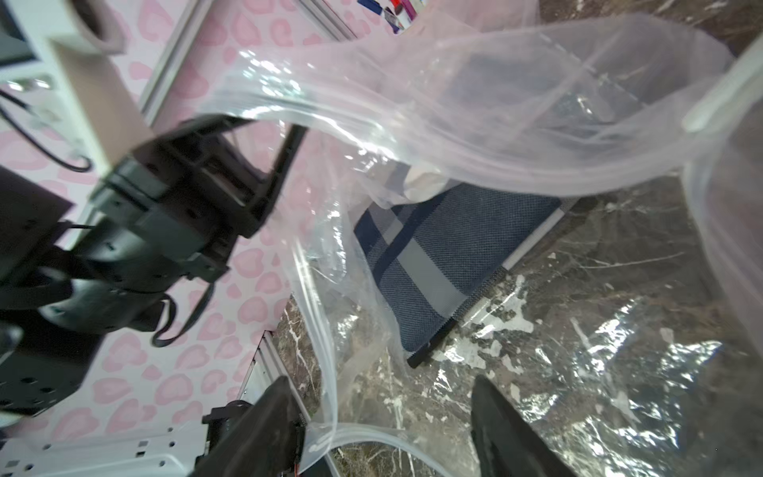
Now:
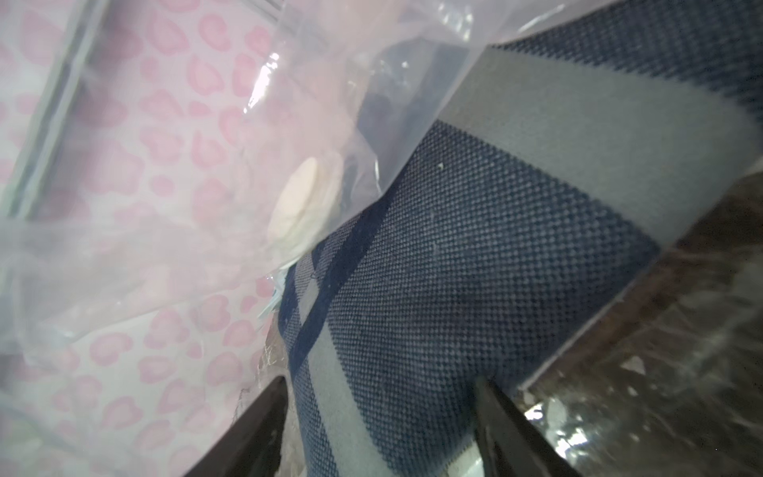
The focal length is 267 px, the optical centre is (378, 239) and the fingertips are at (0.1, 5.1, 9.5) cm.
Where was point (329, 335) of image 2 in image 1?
[416, 244]
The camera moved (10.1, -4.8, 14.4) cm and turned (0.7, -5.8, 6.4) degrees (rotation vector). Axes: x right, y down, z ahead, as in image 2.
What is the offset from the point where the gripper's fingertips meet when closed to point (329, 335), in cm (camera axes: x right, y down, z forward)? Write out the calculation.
Same point in image 1: (416, 244)
Lens distortion: small
With the camera's turn undone = (416, 244) rotated by (-0.7, 5.8, -6.4) degrees = (445, 242)
Parallax in x = 445 - 329 = 116 px
Pixels from centre = 445 - 378 = 67 px
Depth = (focal length * move right - pixels from centre * move ahead) / parallax = (267 * 10.1 - 67 * 14.4) / 116 = (2696.7 - 964.8) / 116 = 1731.9 / 116 = 14.9 cm
Right of the camera ≈ -2.8 cm
Down from the camera ≈ 5.0 cm
Offset = (right, down, depth) - fingertips = (-2.8, 5.0, 14.9) - (0.1, 5.1, 9.5) = (-2.9, -0.1, 5.4) cm
Would closing now pinch that exact spot? no
